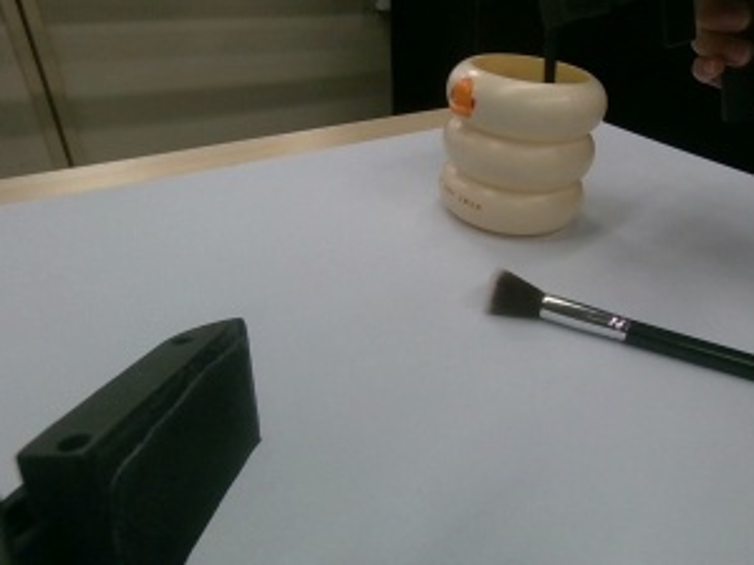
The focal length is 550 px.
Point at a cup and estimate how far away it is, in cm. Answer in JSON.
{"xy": [520, 124], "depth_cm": 31.9}
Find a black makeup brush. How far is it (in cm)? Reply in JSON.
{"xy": [520, 301], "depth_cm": 28.7}
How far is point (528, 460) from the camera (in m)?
0.215
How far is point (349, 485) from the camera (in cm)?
19.7
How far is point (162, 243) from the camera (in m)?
0.316
